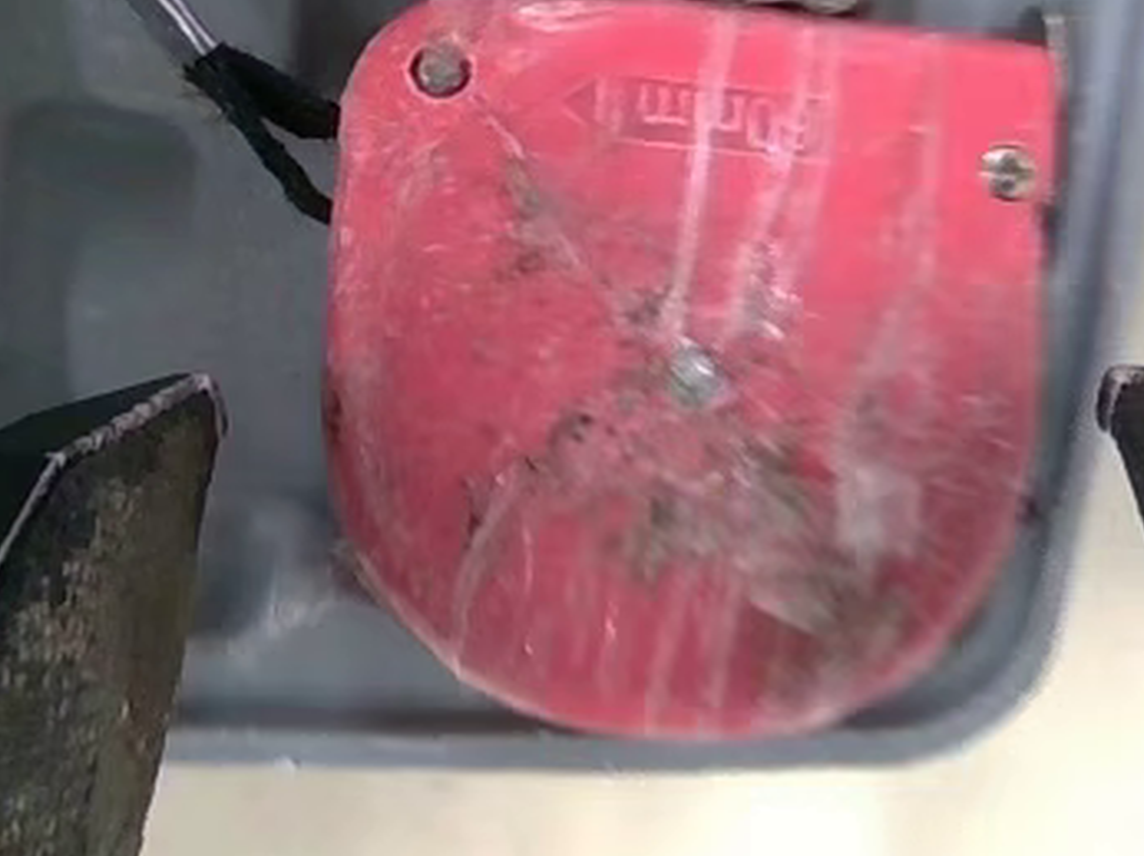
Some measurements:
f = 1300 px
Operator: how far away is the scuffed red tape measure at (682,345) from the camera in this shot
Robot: 9.3 cm
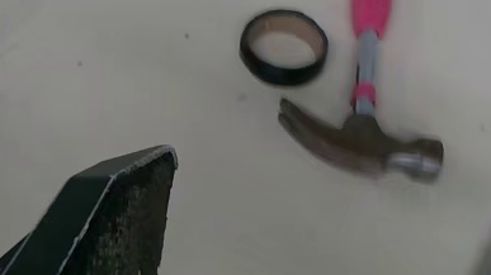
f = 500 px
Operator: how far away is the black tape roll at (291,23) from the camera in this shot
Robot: 25.2 cm
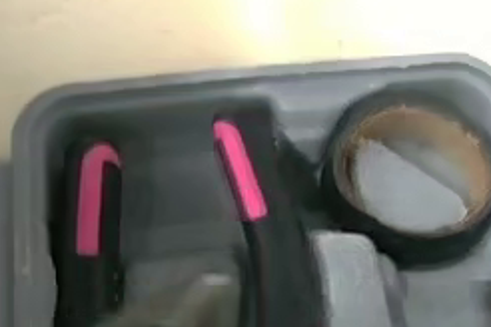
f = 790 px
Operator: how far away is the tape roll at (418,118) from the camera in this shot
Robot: 18.9 cm
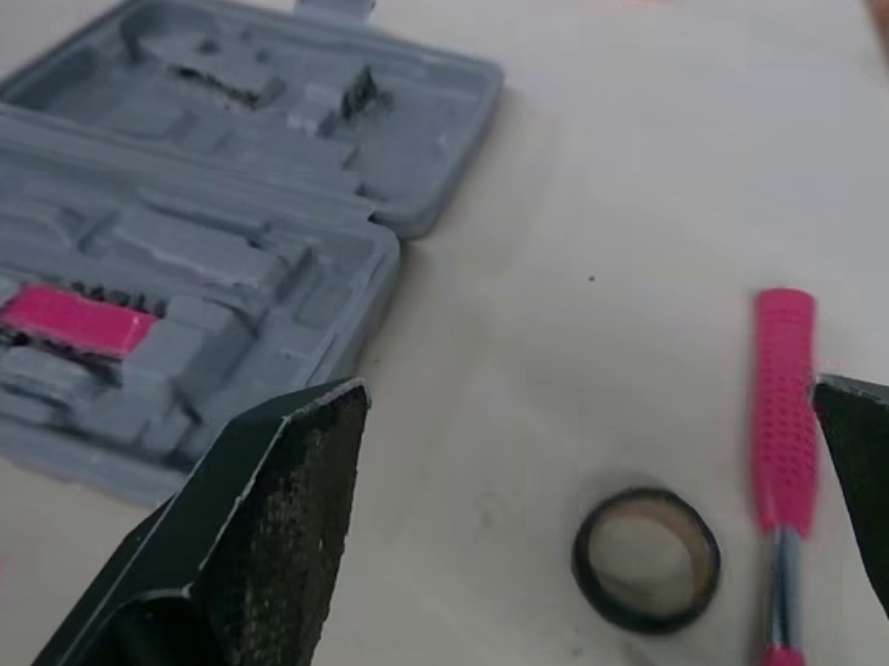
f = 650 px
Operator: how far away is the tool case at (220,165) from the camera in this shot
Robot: 27.2 cm
